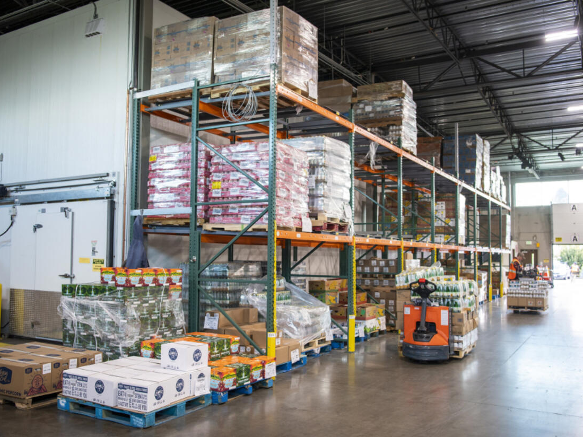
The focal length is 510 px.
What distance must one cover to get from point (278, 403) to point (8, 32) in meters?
10.4

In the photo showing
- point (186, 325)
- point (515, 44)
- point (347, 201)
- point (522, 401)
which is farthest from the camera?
point (515, 44)

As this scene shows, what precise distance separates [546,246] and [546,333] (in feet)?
74.2

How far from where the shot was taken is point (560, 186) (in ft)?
102

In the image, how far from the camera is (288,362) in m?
6.90

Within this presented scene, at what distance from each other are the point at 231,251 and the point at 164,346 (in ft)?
15.2

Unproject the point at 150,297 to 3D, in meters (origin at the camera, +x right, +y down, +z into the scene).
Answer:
(-1.71, 0.96, 6.22)

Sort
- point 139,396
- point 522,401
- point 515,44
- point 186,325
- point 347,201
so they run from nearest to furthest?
point 139,396 < point 522,401 < point 186,325 < point 347,201 < point 515,44

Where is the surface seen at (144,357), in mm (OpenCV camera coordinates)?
(-1663, 1564, 5766)

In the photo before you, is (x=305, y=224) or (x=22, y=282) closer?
(x=305, y=224)

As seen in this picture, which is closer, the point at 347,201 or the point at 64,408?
the point at 64,408

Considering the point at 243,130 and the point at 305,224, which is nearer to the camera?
the point at 305,224

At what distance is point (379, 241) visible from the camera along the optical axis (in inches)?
398

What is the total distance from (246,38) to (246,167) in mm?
1772

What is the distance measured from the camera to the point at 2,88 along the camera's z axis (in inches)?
404

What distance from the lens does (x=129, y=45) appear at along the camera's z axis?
325 inches

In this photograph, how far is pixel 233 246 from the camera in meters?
9.77

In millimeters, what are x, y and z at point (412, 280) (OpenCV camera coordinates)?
(2214, 1141, 9346)

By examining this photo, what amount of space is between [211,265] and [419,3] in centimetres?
716

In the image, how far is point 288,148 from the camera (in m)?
7.17

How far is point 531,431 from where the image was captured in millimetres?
4596

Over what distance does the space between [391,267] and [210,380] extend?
7.90m

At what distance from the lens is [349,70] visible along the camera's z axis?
14.2 meters
